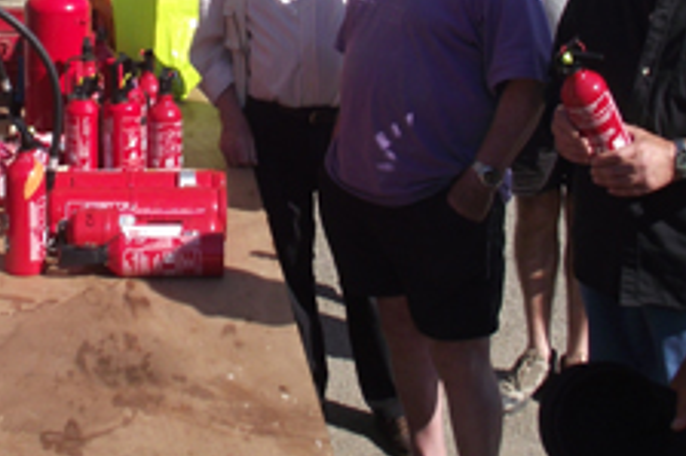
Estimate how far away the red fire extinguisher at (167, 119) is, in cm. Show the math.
Opposite edges: (165, 69), (165, 169)
Actual size ≈ 29.7 cm
Size in the image = 169 - 69 = 100 px
Focal length ≈ 1060 px
Depth = focal length * actual size / size in the image = 1060 * 29.7 / 100 = 314.8 cm
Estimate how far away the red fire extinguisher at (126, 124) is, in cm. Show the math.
Opposite edges: (123, 89), (123, 169)
Actual size ≈ 22.9 cm
Size in the image = 169 - 89 = 80 px
Depth = focal length * actual size / size in the image = 1060 * 22.9 / 80 = 303.4 cm
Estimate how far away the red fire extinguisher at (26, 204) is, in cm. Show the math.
Opposite edges: (28, 149), (25, 276)
Actual size ≈ 31.4 cm
Size in the image = sqrt((28 - 25)^2 + (276 - 149)^2) = 127 px
Depth = focal length * actual size / size in the image = 1060 * 31.4 / 127 = 262.1 cm
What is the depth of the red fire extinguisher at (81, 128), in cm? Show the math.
Opposite edges: (82, 78), (82, 170)
Actual size ≈ 26.1 cm
Size in the image = 170 - 78 = 92 px
Depth = focal length * actual size / size in the image = 1060 * 26.1 / 92 = 300.7 cm
